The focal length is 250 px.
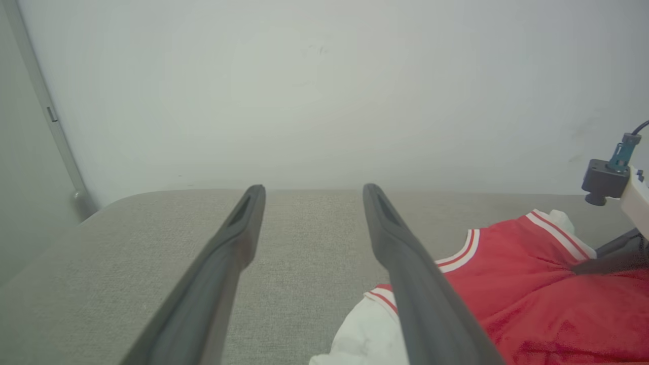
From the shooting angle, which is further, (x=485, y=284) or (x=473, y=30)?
(x=473, y=30)

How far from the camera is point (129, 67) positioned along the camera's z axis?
21.01 inches

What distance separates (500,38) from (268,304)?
707mm

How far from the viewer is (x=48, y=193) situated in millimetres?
561

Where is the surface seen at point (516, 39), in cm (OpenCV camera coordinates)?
(44.8, -31.5, 55.0)

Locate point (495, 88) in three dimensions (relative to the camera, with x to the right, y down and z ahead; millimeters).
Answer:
(423, -215, 594)

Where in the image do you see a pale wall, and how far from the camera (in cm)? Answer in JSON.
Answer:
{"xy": [324, 91], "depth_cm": 57.7}

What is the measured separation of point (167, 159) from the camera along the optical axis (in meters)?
0.632

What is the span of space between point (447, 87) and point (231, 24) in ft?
1.664

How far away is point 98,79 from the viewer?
541 mm

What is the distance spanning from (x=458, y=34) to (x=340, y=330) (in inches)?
24.62

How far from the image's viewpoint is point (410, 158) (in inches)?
25.95

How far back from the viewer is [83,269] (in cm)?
28.0

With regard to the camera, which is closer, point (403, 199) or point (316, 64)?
point (403, 199)

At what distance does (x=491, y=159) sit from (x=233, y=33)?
0.721 metres

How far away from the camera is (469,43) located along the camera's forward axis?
549 mm

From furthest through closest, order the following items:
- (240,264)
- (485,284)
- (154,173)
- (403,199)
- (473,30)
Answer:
(154,173) → (473,30) → (403,199) → (485,284) → (240,264)

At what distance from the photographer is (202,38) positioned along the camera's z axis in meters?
0.519
